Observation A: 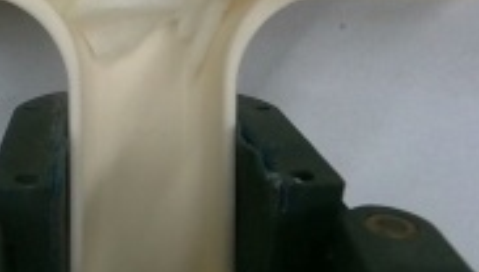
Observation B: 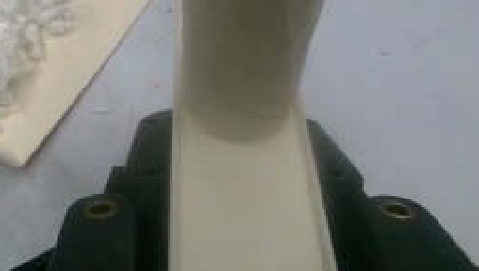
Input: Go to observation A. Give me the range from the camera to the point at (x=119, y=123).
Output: 8.6 centimeters
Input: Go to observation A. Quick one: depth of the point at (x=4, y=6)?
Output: 9.8 centimeters
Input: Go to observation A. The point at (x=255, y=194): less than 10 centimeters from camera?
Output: Yes
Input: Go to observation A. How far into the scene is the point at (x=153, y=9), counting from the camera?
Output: 8.5 centimeters
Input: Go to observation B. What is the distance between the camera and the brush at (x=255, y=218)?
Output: 7.6 centimeters
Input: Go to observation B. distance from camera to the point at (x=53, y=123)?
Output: 19.9 centimeters
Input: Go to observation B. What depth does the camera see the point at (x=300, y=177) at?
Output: 8.3 centimeters
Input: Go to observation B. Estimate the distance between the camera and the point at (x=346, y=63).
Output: 24.9 centimeters
